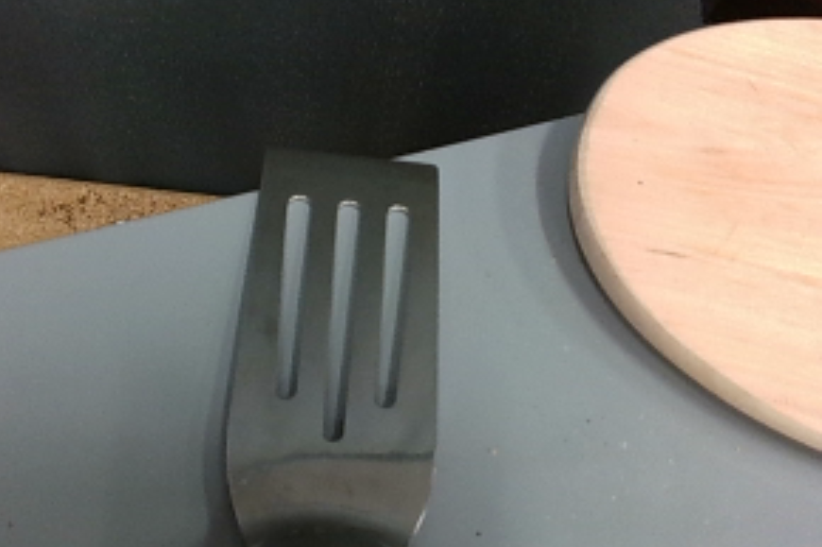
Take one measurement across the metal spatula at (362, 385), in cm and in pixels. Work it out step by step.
Real size ~ 4.1 cm
Edge pixels: (237, 384), (435, 387)
Apparent size = sqrt((435 - 237)**2 + (387 - 384)**2) = 198 px
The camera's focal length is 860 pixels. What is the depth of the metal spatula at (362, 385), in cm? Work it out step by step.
Distance from the camera = focal length * real size / apparent size = 860 * 4.1 / 198 = 17.8 cm
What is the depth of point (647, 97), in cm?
20.6
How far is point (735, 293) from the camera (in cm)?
18.7
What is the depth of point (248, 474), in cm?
16.9
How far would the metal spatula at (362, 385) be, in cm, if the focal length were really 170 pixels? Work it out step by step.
Distance from the camera = focal length * real size / apparent size = 170 * 4.1 / 198 = 3.5 cm
